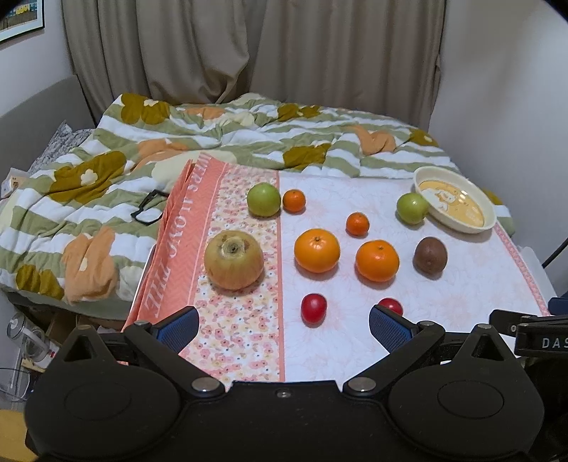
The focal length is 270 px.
Tell me the distance from the camera to pixel (477, 173).
Answer: 97.6 cm
Tell me the distance from the camera to pixel (136, 124).
Answer: 90.2 cm
Tell me the distance from the camera to pixel (261, 363).
Answer: 26.2 cm
